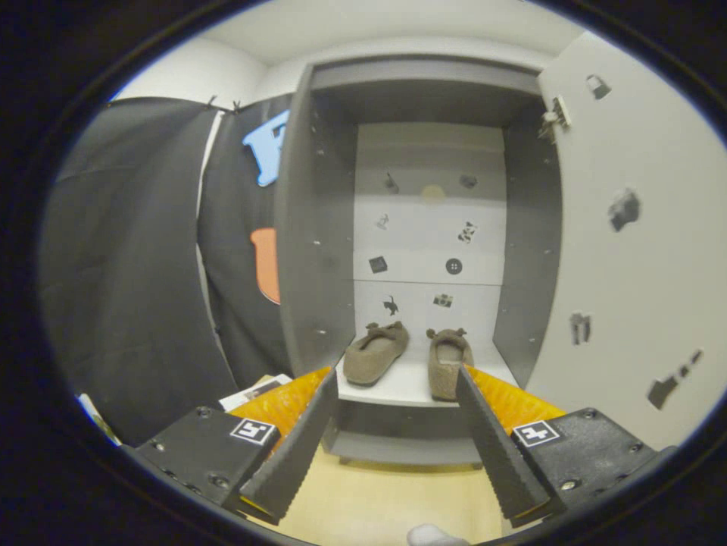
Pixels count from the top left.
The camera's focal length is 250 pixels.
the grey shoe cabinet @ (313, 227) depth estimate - 15 in
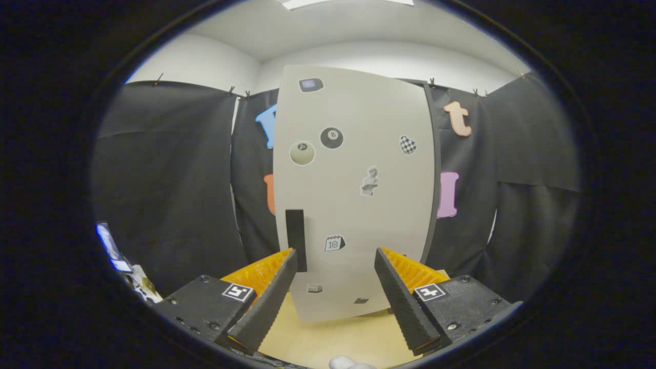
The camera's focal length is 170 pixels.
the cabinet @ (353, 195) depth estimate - 12 in
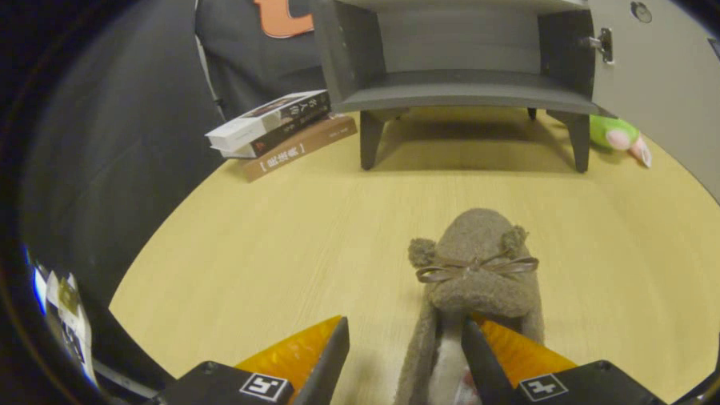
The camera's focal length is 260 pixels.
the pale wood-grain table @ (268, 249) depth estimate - 12 in
